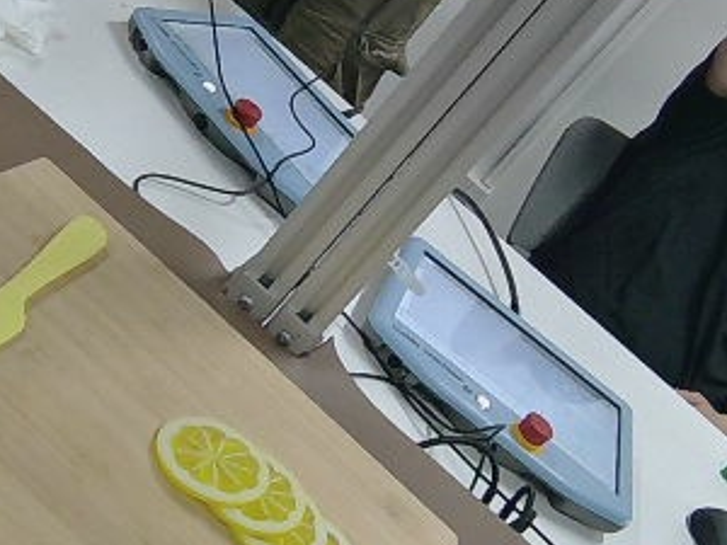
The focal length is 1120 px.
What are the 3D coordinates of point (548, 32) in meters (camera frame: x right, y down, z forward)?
(0.097, -0.126, 0.588)

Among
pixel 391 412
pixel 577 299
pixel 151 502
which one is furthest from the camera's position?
pixel 577 299

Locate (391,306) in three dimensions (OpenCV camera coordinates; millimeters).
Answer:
(25, 30, 1006)

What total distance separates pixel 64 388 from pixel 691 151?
1.392m

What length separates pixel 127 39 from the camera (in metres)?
1.121

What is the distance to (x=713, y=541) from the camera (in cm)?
111.3

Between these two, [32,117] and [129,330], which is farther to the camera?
[32,117]

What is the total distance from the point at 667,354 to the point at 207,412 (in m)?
1.194

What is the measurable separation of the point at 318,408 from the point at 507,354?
0.474 m

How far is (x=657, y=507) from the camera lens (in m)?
1.123

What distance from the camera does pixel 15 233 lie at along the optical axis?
0.584 meters

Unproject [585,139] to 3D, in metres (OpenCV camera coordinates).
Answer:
(0.351, -0.211, 1.780)

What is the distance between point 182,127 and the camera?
1.063 m

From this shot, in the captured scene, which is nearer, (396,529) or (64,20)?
(396,529)

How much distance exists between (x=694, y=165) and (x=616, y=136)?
0.483ft

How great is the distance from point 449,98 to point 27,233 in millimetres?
238

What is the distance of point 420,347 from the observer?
98.2cm

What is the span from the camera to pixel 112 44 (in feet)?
3.574

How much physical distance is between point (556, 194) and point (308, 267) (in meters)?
1.185

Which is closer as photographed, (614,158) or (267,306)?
(267,306)

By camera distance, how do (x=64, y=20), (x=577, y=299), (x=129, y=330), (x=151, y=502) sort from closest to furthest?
1. (x=151, y=502)
2. (x=129, y=330)
3. (x=64, y=20)
4. (x=577, y=299)

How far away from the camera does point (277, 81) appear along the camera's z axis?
3.951 ft

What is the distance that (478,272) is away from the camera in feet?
4.171
